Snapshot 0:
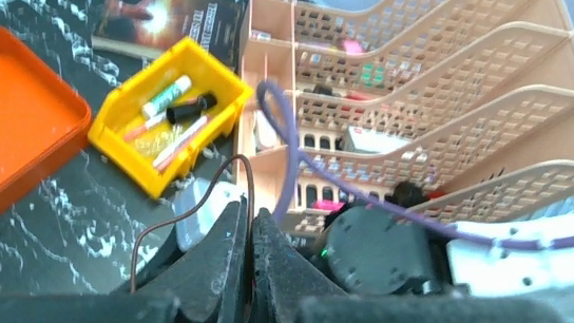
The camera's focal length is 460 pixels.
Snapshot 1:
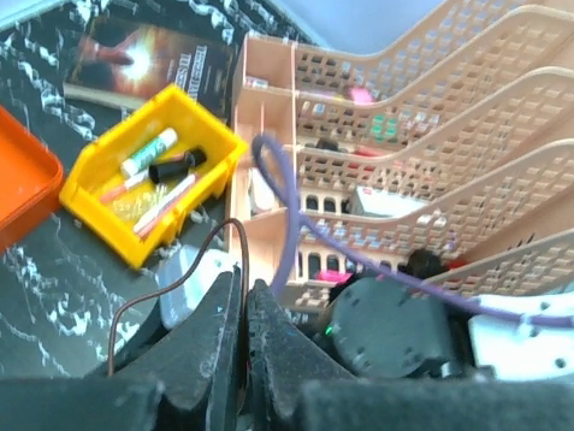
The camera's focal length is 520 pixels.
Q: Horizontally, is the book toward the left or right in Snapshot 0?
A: Left
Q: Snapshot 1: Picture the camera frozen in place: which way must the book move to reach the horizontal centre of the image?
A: Right
